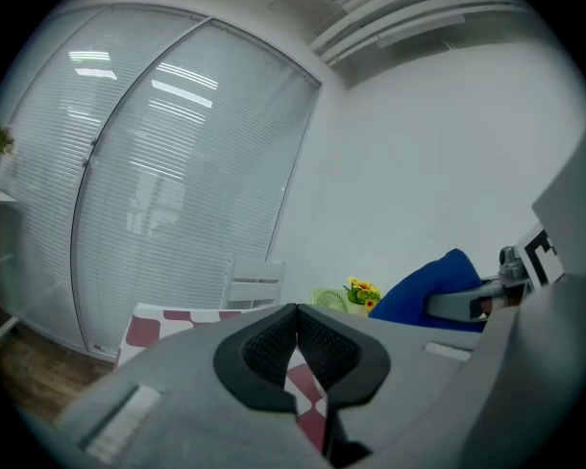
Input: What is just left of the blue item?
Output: It is a bunch of yellow flowers with green leaves.
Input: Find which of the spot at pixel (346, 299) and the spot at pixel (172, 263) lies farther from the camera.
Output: the spot at pixel (172, 263)
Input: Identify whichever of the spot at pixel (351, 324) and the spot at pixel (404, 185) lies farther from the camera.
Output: the spot at pixel (404, 185)
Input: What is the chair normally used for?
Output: It is used for sitting on.
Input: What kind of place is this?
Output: An indoor room with white walls
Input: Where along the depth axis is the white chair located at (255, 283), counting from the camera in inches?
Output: 31.1 inches
